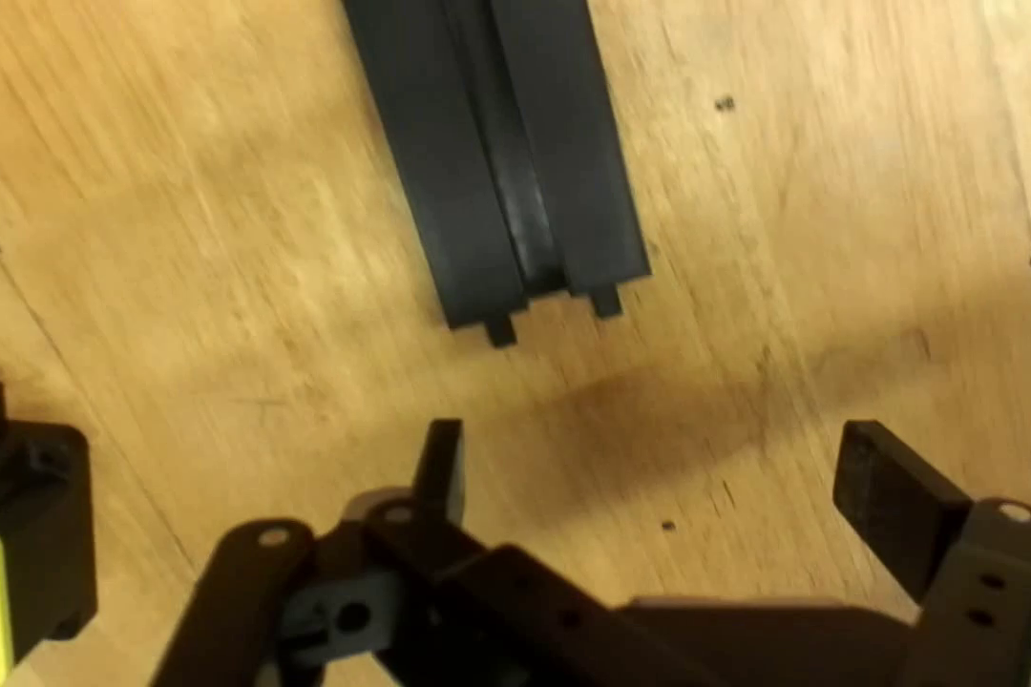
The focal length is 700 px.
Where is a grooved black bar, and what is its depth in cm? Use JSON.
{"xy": [401, 34], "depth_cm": 19.4}
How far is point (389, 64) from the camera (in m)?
0.20
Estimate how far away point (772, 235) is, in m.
0.22
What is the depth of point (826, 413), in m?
0.24
